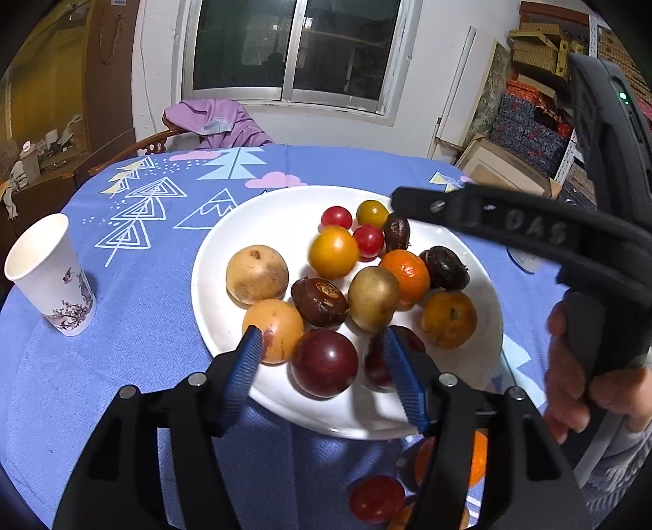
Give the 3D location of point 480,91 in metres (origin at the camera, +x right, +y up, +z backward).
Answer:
(0.945, 1.053, -0.984)

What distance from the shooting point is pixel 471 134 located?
1.186 meters

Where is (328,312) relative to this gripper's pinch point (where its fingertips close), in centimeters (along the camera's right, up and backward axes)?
(0.4, 0.7, -2.4)

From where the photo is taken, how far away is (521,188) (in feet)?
2.947

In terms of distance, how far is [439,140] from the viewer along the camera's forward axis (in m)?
1.246

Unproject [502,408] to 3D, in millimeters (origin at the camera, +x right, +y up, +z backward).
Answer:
(56, -44, -54)

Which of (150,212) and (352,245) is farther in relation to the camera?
(150,212)

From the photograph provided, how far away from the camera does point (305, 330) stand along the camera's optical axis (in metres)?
0.162

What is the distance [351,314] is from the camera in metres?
0.169

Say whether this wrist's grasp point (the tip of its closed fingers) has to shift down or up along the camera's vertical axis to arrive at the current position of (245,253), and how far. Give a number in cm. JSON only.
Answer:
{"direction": "up", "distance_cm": 4.5}

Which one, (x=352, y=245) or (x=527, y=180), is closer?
(x=352, y=245)

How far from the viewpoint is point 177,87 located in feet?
2.758

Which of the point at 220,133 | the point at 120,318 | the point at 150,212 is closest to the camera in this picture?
the point at 120,318

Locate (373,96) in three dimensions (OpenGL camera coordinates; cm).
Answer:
(29.3, 96.9, -115.2)

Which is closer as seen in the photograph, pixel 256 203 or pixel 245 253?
pixel 245 253

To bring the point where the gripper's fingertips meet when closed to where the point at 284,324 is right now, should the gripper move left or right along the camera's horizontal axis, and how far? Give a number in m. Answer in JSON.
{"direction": "left", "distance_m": 0.021}

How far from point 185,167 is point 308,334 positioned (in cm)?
36.5

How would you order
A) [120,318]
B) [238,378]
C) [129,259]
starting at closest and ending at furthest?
[238,378] → [120,318] → [129,259]

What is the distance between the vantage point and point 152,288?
18.1cm

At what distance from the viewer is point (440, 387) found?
0.215ft

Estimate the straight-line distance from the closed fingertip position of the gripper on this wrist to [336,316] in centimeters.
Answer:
2.8

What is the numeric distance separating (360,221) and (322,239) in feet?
0.276

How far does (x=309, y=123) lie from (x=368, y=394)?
1278 millimetres

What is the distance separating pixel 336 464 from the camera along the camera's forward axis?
114 millimetres

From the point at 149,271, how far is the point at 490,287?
317 millimetres

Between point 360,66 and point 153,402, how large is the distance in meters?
1.508
